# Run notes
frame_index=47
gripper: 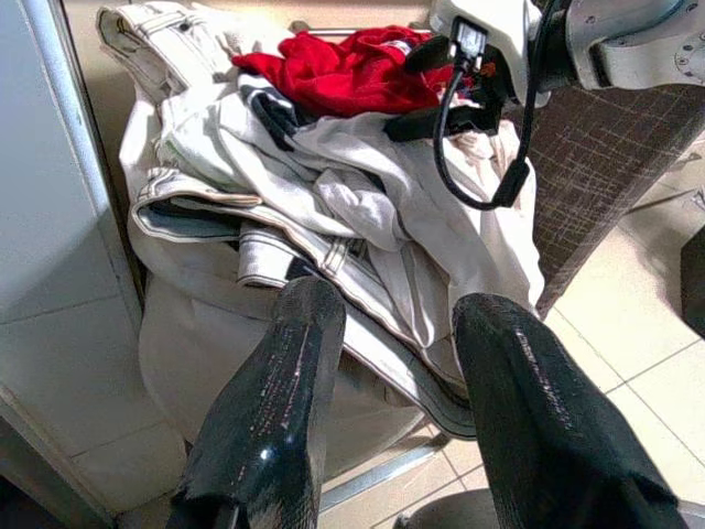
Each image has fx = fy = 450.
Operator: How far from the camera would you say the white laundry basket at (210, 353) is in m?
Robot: The depth is 0.352 m.
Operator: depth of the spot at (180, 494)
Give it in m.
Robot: I'd estimate 0.056 m.
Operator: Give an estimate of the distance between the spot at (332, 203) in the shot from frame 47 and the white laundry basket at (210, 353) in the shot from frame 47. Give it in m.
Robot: About 0.153 m.
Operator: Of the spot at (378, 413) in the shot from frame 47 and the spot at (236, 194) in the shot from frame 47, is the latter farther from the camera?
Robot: no
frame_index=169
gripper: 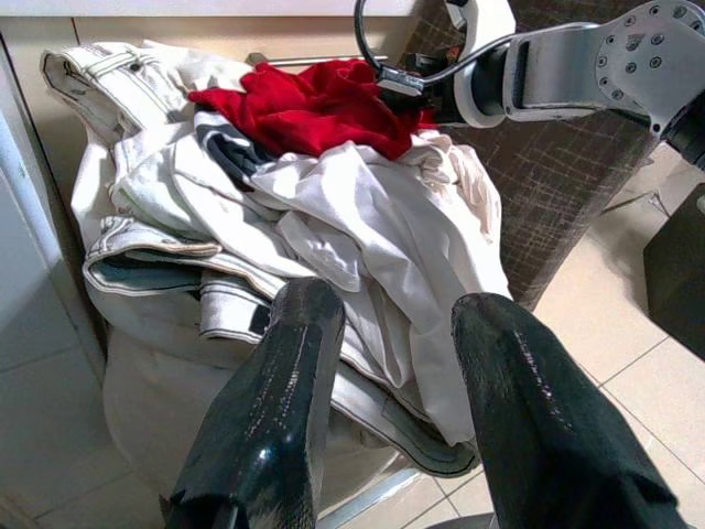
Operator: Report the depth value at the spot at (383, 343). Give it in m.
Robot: Depth: 0.323 m.
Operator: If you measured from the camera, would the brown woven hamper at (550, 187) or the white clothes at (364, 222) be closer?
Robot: Going with the white clothes.
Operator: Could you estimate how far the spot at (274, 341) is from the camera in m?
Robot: Close to 0.073 m.
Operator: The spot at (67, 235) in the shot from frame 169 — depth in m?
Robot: Roughly 0.369 m.
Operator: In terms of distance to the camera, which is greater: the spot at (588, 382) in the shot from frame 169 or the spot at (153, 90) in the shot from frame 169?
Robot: The spot at (153, 90) in the shot from frame 169 is farther.
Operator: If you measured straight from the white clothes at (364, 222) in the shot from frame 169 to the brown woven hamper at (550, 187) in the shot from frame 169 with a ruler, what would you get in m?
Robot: That's roughly 0.296 m.
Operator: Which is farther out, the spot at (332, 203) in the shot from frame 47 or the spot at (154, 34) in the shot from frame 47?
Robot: It's the spot at (154, 34) in the shot from frame 47.
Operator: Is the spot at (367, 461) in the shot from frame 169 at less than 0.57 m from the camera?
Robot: yes
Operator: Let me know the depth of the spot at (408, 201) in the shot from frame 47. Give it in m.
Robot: About 0.323 m.
